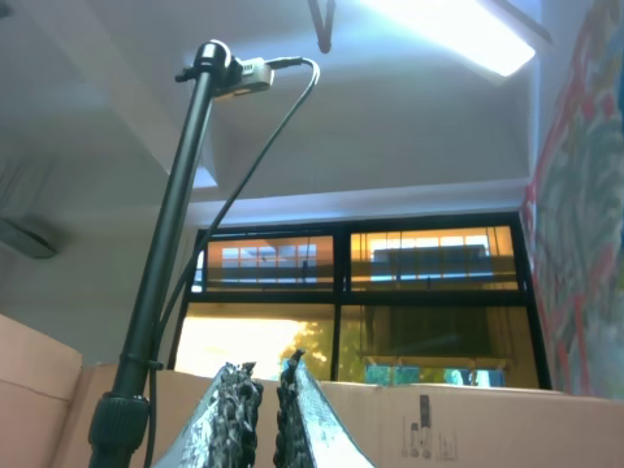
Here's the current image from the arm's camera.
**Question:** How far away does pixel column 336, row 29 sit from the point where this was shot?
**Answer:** 230.7 cm

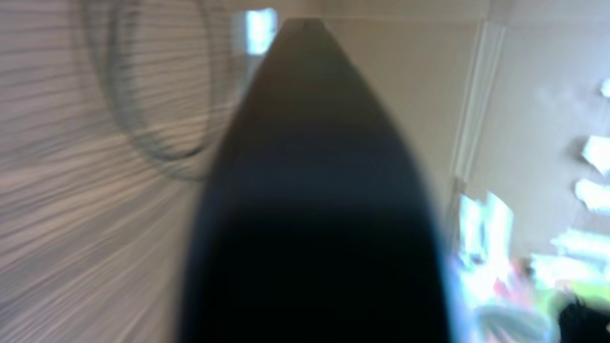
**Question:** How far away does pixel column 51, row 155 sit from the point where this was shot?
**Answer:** 19.4 cm

